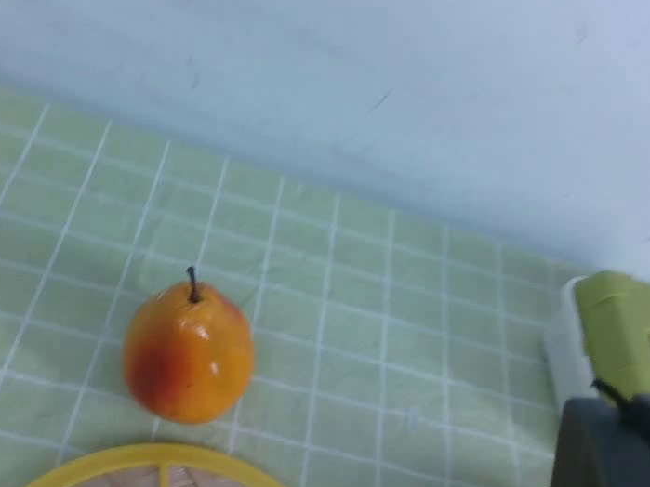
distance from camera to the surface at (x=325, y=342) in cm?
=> 56.2
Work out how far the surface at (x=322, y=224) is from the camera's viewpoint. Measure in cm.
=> 63.1
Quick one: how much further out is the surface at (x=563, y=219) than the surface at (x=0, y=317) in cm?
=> 16.7
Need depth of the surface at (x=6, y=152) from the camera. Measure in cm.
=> 57.8
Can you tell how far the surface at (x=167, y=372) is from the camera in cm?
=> 45.1
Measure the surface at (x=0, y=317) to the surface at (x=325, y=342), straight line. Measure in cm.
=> 20.7
